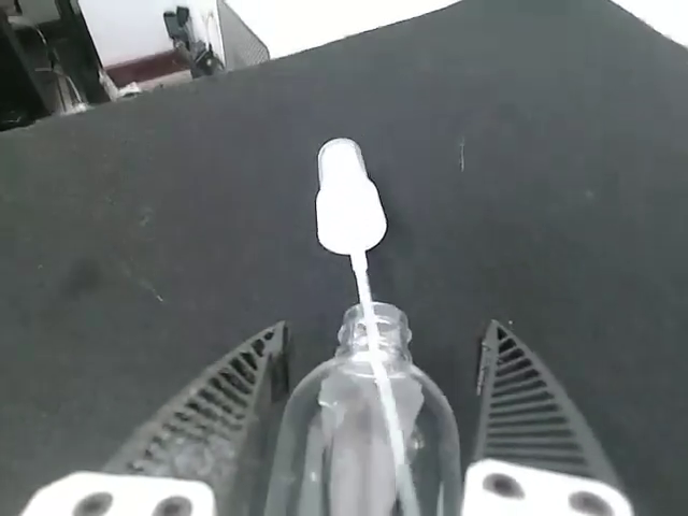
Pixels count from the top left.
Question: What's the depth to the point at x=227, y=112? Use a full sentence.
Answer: Looking through the camera, the point at x=227, y=112 is about 8.8 inches away.

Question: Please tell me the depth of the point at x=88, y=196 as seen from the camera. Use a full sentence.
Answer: The scene depth at the point at x=88, y=196 is 7.8 inches.

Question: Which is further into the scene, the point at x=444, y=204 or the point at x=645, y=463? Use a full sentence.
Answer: Comparing the point at x=645, y=463 and the point at x=444, y=204, the more distant object is the point at x=444, y=204.

